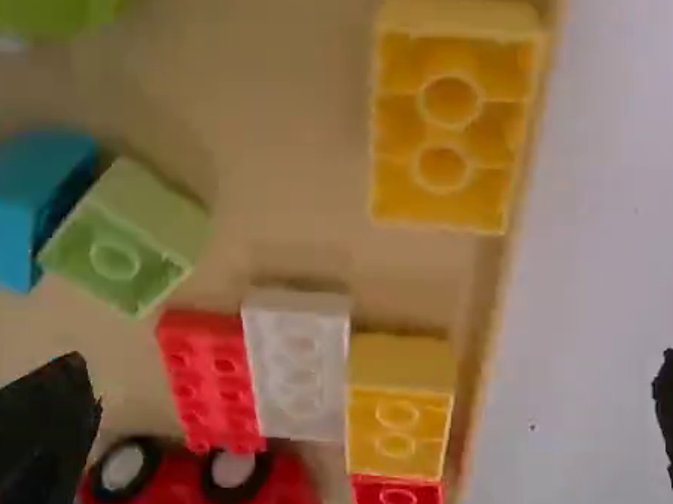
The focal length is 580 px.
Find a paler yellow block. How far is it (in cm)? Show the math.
Position in the image: (399, 373)
Opposite edges: (349, 404), (452, 409)
Span in the image = sqrt((452 - 349)^2 + (409 - 404)^2) = 103 px
Physical span: about 3.1 cm
Distance from the camera = focal length * physical span / span in the image = 580 * 3.1 / 103 = 17.5 cm
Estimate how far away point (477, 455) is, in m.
0.228
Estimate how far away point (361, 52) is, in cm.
13.6
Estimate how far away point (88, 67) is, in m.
0.147
